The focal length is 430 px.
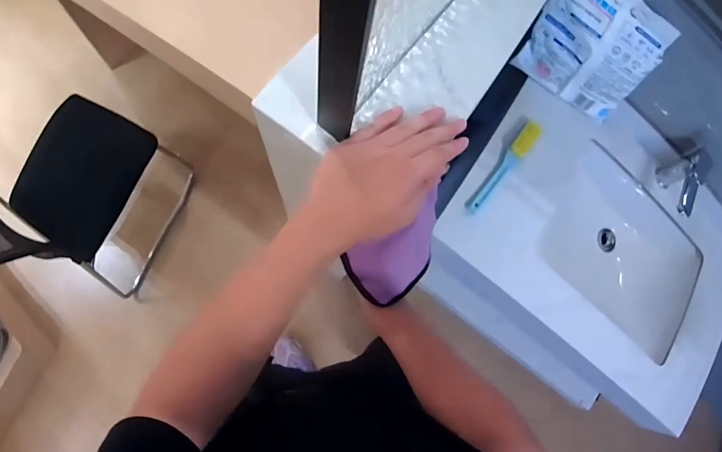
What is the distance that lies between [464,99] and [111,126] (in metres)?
1.076

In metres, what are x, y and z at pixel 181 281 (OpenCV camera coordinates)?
(-0.637, 0.200, 1.441)

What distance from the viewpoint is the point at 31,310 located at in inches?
51.51

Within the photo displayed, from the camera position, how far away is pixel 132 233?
1.493 metres

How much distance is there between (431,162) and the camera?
1.340 feet

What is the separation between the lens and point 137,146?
110.0cm

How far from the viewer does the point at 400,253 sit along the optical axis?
1.690 ft

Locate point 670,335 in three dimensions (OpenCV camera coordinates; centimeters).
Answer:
(69.3, 24.1, 76.0)

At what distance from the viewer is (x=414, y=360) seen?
1.575ft

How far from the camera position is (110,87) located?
1527 mm

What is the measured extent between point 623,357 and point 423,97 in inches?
26.75

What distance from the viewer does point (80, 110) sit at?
43.34 inches

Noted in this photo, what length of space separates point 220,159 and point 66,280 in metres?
0.743

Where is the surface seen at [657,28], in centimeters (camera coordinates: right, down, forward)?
(54.6, -34.6, 58.3)

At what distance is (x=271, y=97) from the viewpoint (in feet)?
1.415
